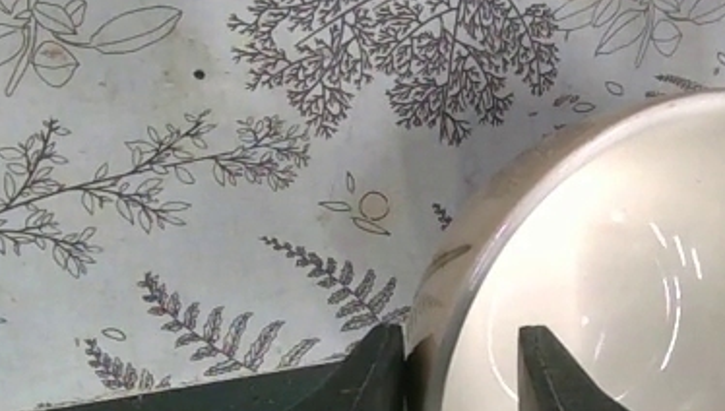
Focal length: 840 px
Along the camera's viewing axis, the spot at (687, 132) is 15.2 centimetres out.
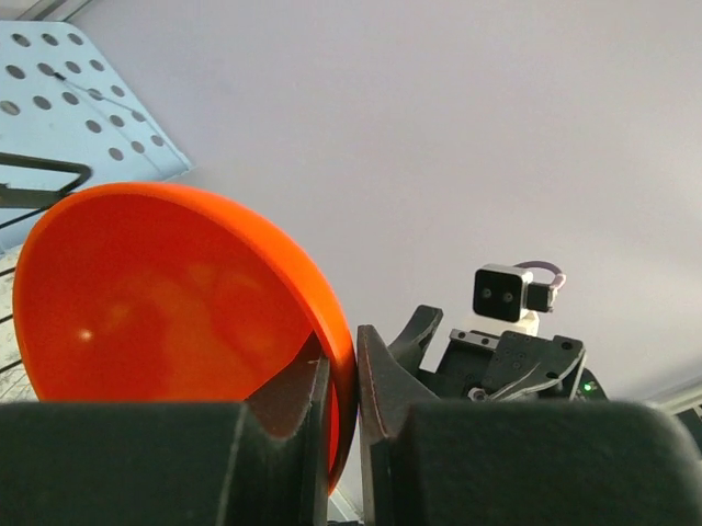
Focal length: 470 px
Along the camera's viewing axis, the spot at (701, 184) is 70.3 centimetres out.
